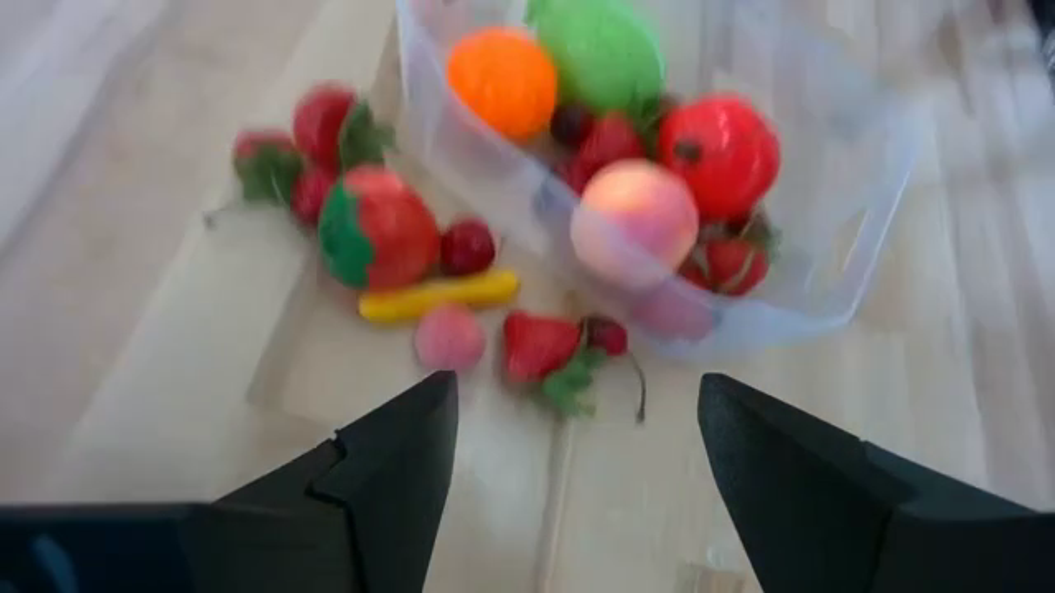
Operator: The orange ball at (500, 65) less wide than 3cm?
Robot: Nope
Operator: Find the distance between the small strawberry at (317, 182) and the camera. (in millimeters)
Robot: 210mm
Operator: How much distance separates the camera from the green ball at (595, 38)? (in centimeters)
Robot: 25.0cm
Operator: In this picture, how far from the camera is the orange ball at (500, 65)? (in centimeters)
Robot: 23.2cm
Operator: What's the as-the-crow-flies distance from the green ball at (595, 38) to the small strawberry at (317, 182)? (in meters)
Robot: 0.144m
